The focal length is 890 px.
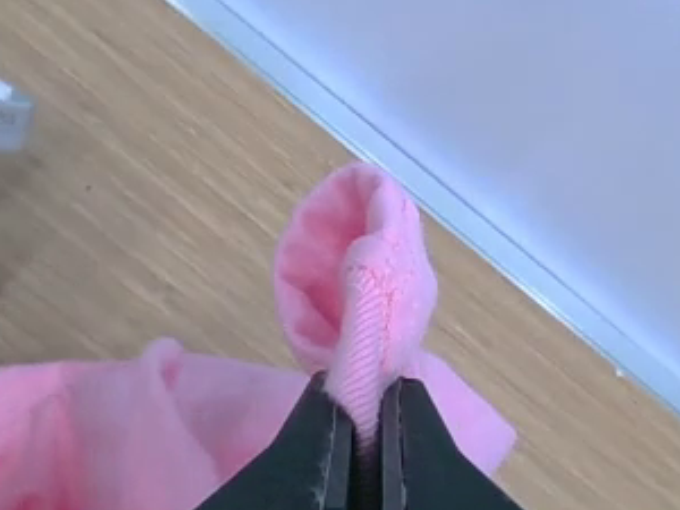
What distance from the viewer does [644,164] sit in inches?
20.72

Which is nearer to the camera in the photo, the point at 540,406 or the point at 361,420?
the point at 361,420

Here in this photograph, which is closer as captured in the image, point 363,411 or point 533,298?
point 363,411

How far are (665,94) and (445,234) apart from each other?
0.598 ft

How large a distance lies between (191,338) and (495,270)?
218 millimetres

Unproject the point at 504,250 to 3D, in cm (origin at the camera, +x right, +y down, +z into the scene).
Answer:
(11.7, -0.3, 62.6)

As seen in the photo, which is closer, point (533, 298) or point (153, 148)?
point (153, 148)

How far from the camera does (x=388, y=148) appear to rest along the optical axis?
62.5 cm

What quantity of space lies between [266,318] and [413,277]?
40.8cm

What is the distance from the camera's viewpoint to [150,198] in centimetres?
54.9

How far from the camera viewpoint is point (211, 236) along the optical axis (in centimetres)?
55.3

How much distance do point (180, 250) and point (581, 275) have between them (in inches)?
11.20

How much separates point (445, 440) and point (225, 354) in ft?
1.403

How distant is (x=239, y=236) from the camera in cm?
55.9

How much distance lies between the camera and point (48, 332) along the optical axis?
1.639 ft

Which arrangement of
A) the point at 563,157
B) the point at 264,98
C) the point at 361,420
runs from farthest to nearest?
the point at 264,98, the point at 563,157, the point at 361,420

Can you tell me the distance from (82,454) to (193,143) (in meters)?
0.218

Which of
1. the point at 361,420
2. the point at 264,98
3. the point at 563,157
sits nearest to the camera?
the point at 361,420

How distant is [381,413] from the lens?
0.120 meters

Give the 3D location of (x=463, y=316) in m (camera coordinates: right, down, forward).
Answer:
(0.083, 0.041, 0.592)

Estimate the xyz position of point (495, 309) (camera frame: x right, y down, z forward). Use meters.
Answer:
(0.106, 0.037, 0.602)

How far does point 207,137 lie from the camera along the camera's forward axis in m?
0.577

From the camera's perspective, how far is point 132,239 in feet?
1.758
